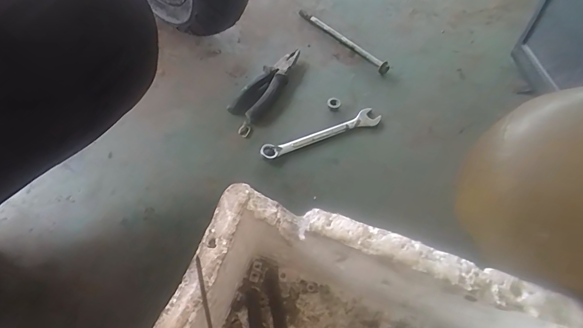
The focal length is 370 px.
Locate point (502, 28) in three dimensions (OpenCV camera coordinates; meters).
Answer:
(0.414, -0.266, 0.729)

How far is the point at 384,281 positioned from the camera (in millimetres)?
354

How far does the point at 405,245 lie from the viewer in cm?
31.7

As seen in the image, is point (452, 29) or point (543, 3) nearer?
point (543, 3)

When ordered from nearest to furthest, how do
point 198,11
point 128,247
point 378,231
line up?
point 378,231
point 128,247
point 198,11

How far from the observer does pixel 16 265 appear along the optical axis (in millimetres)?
455

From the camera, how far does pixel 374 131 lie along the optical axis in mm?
589

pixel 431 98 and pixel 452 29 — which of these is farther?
pixel 452 29

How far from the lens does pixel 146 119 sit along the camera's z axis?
0.60m

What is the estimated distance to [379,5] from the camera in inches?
29.60

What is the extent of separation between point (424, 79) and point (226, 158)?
14.78 inches

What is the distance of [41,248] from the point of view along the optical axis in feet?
1.55

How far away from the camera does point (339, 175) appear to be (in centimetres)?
56.0

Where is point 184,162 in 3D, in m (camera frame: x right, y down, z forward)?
(-0.160, -0.002, 0.558)

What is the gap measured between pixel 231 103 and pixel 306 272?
303 millimetres

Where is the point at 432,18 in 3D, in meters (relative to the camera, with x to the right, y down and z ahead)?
(0.279, -0.288, 0.736)

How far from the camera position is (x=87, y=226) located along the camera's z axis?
1.618ft

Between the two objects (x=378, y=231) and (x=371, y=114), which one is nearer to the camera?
(x=378, y=231)

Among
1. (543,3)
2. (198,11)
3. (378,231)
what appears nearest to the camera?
(378,231)

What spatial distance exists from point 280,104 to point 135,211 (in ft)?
0.89

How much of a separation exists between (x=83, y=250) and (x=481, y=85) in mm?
671

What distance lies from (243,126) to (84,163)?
23.9 centimetres

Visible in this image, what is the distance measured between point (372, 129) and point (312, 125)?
9.6 centimetres
